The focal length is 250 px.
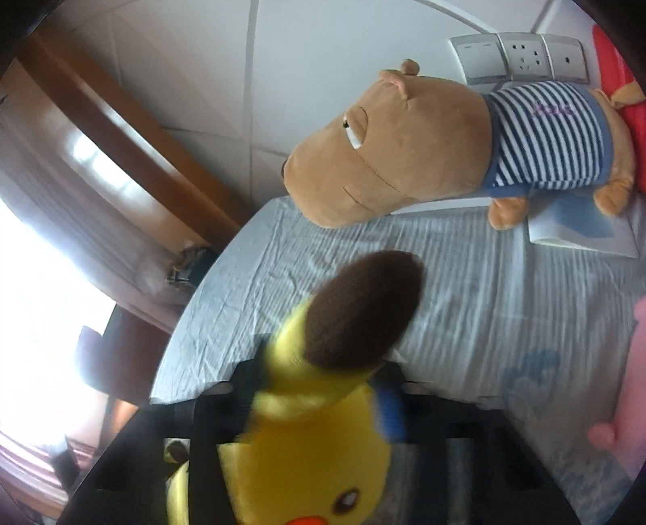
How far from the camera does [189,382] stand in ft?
1.27

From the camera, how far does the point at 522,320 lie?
0.555ft

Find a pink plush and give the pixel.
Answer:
(630, 395)

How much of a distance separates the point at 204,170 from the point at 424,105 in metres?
0.57

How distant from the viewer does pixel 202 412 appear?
0.06 metres

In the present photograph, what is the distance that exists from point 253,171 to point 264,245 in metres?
0.25

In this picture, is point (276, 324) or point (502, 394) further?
point (276, 324)

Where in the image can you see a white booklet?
(581,225)

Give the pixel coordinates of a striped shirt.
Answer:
(548, 138)

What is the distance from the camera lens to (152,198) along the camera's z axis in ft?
1.81

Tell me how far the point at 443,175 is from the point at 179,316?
1.48m

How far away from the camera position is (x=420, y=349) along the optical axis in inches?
8.57

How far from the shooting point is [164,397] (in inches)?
16.13

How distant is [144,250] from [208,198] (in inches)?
36.81

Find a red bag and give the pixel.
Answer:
(621, 81)

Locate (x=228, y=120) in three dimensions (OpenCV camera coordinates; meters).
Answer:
(-0.206, -0.356, 0.465)

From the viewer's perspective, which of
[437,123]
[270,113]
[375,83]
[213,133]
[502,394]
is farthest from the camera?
[213,133]

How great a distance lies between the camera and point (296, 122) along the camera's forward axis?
44.2 centimetres

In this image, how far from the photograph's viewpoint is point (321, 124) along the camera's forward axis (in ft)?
1.41

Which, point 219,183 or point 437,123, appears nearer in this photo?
point 437,123

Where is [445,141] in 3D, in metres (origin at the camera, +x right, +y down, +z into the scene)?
(0.114, -0.121, 0.178)
